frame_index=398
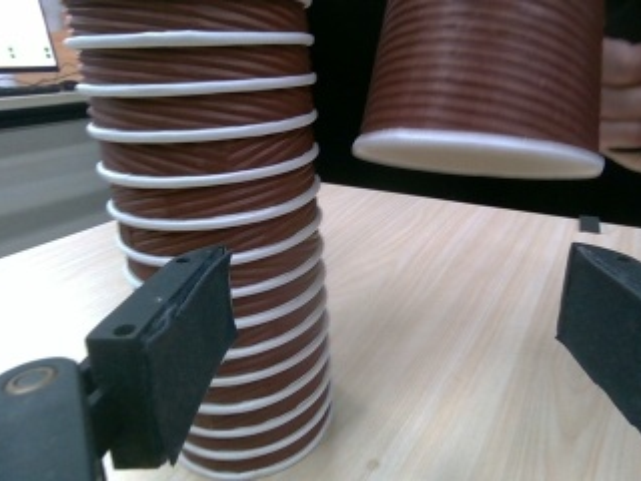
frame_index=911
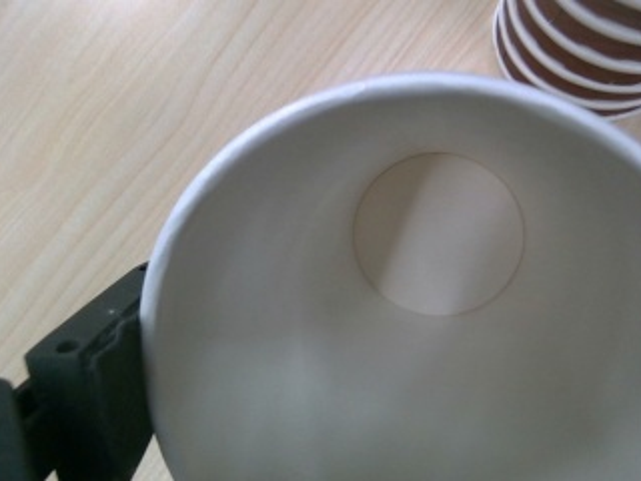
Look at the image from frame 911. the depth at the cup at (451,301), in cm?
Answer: 15.8 cm
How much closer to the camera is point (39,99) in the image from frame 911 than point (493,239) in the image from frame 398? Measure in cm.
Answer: 21.6 cm
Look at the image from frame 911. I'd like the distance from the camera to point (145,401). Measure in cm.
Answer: 7.1 cm
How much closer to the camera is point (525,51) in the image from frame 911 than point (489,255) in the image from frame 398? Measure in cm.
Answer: 23.9 cm
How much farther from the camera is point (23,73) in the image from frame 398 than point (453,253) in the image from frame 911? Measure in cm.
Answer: 137.5 cm
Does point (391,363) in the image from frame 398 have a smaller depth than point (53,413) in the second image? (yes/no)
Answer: no
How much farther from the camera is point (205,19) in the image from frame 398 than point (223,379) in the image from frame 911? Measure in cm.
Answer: 5.4 cm
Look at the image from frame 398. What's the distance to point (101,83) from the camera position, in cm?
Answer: 14.8 cm
